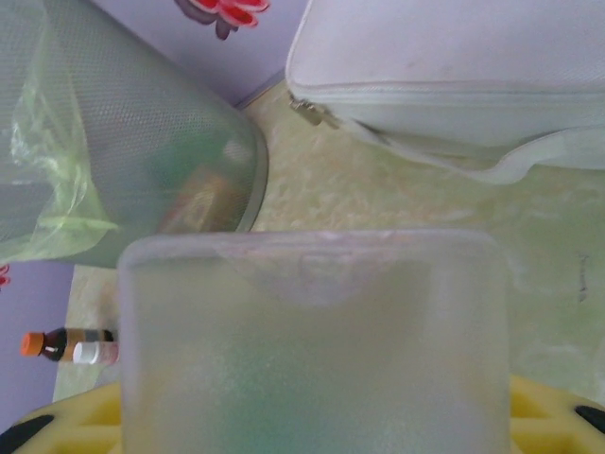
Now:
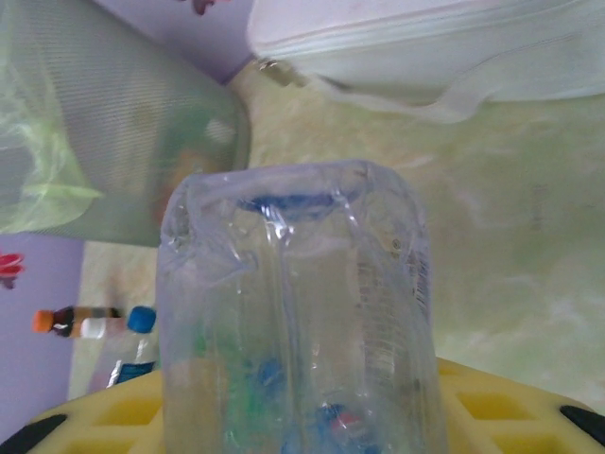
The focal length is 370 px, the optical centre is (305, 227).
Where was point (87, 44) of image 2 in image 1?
[116, 72]
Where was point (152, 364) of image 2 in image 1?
hidden
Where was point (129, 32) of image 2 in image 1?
[155, 57]
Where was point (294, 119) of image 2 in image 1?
[317, 154]
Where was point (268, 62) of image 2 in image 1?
[305, 104]
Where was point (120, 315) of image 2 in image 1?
[114, 338]
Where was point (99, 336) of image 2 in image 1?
[92, 361]
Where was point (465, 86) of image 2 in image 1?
[521, 155]
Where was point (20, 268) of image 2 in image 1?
[5, 279]
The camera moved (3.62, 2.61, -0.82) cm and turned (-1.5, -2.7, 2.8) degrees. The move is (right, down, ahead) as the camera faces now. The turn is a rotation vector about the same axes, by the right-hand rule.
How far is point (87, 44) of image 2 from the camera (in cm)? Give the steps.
In image 1: (116, 72)
Lens distortion: small
Without the rotation = (116, 72) rotated by (1.5, 2.7, -2.8) degrees = (128, 73)
Shift in x = 128 - 87 = 41 px
Pixels from centre = 128 - 305 = -177 px
Depth = (focal length * move right - pixels from centre * move ahead) / shift = (370 * 3.62 - (-177) * (-0.82)) / 41 = (1339.4 - 145.14) / 41 = 1194.26 / 41 = 29.1 cm
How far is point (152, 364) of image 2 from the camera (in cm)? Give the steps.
In image 1: hidden, so can't triangulate
Depth by eye: about 44.3 cm
